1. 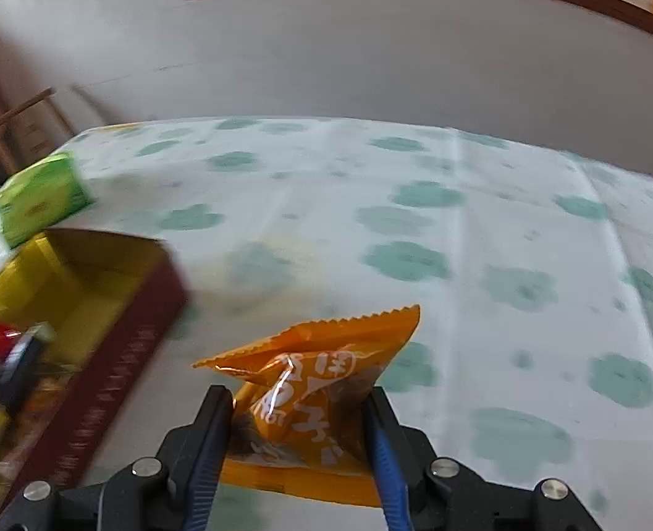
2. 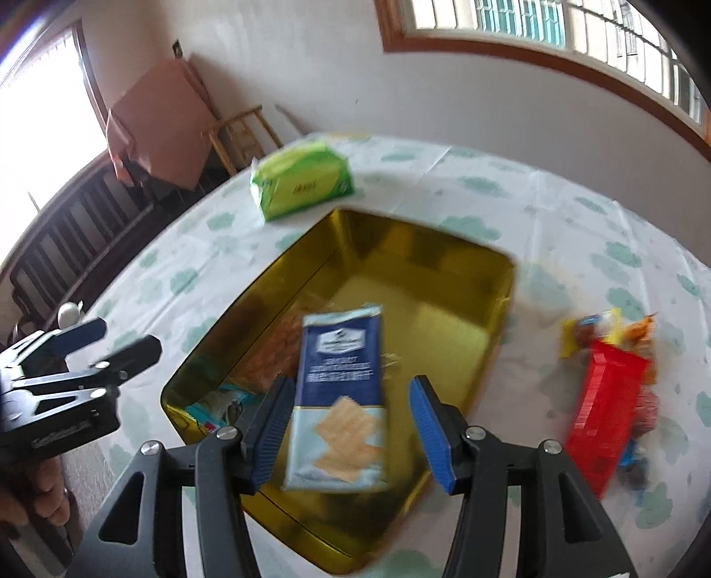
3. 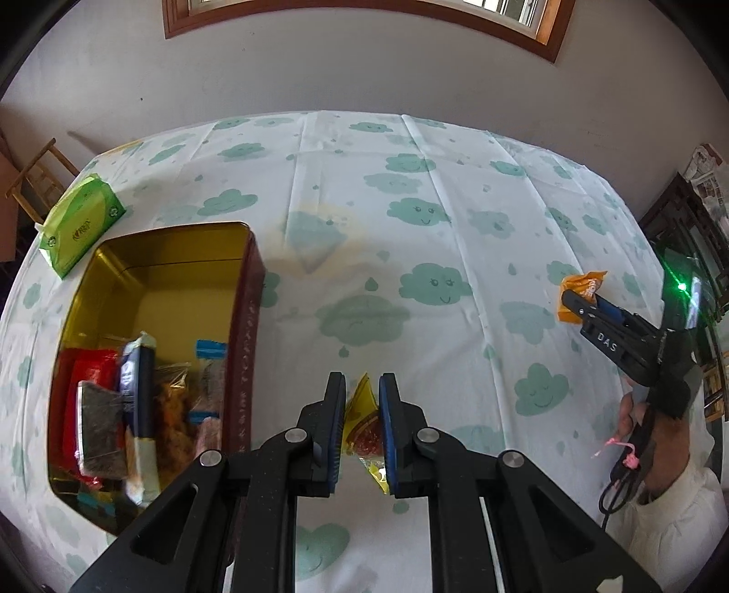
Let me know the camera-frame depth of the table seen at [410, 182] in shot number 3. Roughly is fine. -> 12 inches
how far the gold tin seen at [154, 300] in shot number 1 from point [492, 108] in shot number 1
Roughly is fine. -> 42 inches
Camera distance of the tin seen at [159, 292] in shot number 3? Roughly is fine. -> 8 inches
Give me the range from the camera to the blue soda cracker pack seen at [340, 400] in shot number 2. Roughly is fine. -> 6 inches
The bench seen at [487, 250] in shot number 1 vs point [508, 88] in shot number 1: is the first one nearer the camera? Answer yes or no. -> yes
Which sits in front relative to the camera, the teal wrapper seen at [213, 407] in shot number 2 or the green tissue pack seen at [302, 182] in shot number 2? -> the teal wrapper
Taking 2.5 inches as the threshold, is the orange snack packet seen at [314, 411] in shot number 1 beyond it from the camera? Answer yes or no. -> yes
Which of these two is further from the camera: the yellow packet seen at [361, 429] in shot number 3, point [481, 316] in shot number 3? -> point [481, 316] in shot number 3
